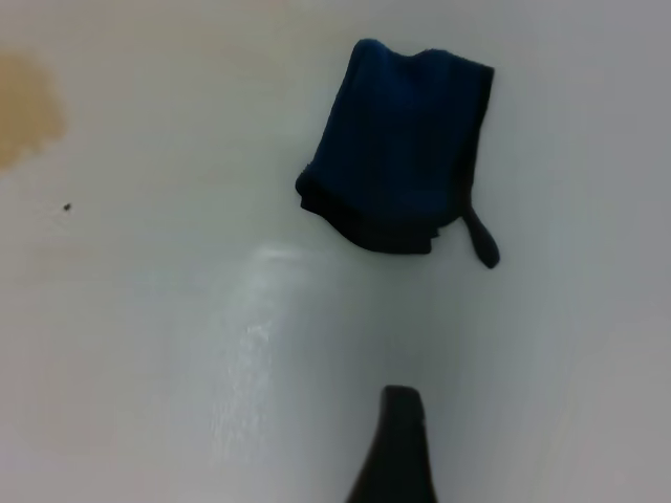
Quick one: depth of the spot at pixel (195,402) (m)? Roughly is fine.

Approximately 0.38 metres

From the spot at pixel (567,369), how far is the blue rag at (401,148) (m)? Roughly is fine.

Approximately 0.17 metres

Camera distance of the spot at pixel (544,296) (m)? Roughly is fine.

Approximately 0.41 metres

